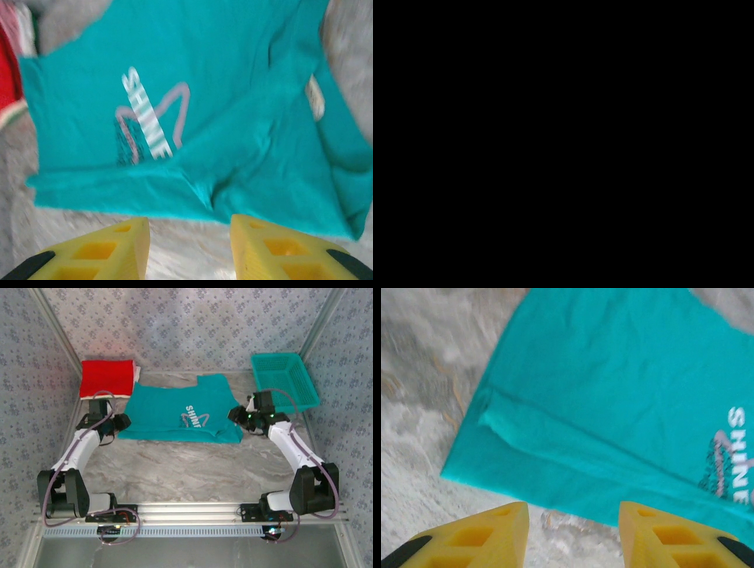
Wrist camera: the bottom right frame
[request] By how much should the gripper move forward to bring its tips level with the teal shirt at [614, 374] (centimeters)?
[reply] 18
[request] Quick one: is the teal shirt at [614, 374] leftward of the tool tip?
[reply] Nope.
